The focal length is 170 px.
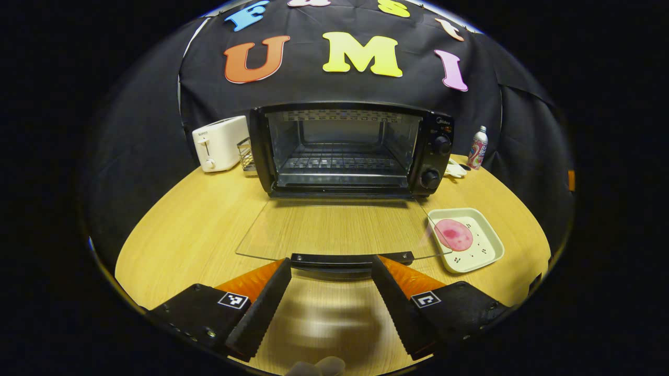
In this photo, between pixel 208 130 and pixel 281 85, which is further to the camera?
pixel 281 85

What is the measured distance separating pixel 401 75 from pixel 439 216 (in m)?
0.634

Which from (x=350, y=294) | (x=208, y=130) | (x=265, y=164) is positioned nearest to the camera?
(x=350, y=294)

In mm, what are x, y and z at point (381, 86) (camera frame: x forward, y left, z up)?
(508, -186, 464)

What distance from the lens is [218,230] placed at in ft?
0.732

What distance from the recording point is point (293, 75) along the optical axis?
18.47 inches

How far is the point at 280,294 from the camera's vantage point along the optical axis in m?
0.103

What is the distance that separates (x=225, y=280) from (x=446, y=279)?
0.284 m

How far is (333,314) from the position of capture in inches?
5.08

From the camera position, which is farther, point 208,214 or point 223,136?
point 223,136

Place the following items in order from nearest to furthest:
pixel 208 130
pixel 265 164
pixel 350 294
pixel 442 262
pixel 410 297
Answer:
pixel 410 297 < pixel 350 294 < pixel 442 262 < pixel 265 164 < pixel 208 130

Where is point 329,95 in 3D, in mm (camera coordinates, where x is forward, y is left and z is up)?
(527, 14, 408)

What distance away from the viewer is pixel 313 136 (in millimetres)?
442

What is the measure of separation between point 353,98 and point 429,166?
0.469m

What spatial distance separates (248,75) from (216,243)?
673 millimetres

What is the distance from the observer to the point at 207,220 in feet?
0.780

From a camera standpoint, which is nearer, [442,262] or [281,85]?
[442,262]

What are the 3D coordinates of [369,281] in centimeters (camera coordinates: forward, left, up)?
(16.5, -4.2, -11.8)

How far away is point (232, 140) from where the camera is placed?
0.383 metres

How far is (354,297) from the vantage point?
14.7 centimetres

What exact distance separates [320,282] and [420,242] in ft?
0.494

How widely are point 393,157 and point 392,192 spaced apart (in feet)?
0.355

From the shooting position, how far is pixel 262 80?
1.517 ft
